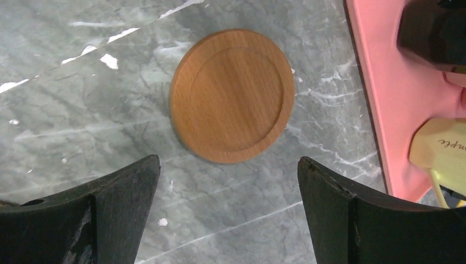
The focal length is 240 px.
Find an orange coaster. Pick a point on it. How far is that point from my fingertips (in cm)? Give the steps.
Where the fingertips would meet: pixel (228, 161), depth ~ 14.9 cm
Orange coaster: pixel (232, 93), depth ~ 15.6 cm
Ahead = object depth - fingertip depth = 15.6 - 14.9 = 0.7 cm
Right of the fingertips ~ 0.2 cm
Down from the fingertips ~ -4.3 cm
Distance = sqrt(ahead**2 + right**2 + down**2) = sqrt(0.7**2 + 0.2**2 + (-4.3)**2) = 4.4 cm
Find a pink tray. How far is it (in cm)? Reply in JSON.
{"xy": [411, 95], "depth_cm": 25.2}
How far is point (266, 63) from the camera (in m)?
0.160
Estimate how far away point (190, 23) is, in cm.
13.8
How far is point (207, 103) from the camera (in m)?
0.151
